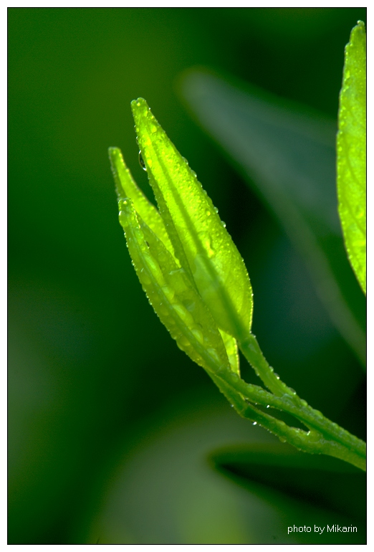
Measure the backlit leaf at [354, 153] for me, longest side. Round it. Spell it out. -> Three centimetres.
